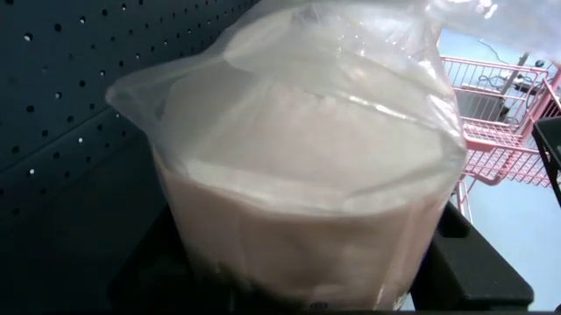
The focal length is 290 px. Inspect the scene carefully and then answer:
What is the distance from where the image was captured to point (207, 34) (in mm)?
448

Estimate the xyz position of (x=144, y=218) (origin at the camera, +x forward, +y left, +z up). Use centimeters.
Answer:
(27.4, 12.9, -5.5)

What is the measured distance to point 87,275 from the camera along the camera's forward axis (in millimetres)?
231

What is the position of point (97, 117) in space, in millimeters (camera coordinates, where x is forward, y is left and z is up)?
(290, 184, 45)

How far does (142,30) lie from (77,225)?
21.9 centimetres

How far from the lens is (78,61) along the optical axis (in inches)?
10.15

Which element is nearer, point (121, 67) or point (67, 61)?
point (67, 61)

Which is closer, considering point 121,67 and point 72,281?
point 72,281

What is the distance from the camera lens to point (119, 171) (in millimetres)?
307

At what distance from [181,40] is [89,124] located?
18.0 centimetres

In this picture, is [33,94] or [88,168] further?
[88,168]

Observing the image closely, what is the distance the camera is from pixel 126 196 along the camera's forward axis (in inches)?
11.35

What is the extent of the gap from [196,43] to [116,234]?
30.1 cm

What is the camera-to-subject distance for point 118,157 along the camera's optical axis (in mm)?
319

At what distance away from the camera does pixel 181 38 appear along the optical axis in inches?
15.51

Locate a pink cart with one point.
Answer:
(507,114)

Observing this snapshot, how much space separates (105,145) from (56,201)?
0.073 meters

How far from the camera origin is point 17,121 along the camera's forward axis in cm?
22.5
